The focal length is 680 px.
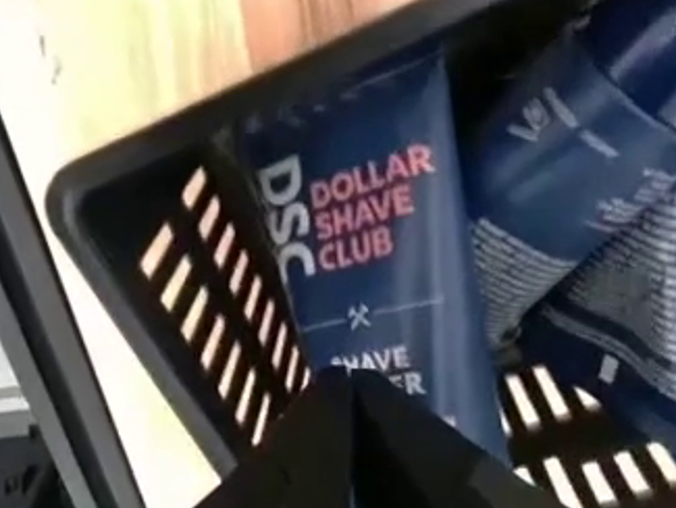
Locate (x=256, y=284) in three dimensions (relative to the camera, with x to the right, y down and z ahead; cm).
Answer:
(-1.9, 0.7, 15.6)

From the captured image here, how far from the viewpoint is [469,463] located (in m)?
0.072

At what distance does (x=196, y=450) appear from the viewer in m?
0.183

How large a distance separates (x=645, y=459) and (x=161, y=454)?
4.77 inches

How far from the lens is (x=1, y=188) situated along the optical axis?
5.63 inches

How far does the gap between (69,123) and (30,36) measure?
1.8 cm

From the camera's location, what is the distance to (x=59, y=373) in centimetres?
16.8

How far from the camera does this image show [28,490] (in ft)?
1.173

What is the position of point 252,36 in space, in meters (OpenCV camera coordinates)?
(-0.017, -0.043, 0.134)

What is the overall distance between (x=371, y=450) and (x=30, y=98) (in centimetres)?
10.2

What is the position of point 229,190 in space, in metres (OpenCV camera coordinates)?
(-0.025, -0.014, 0.150)

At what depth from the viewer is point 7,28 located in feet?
0.423

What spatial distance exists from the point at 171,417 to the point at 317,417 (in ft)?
0.344

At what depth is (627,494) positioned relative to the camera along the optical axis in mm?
144

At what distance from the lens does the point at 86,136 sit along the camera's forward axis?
140 mm

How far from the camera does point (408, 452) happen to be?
0.075 m

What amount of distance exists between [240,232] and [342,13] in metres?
0.052
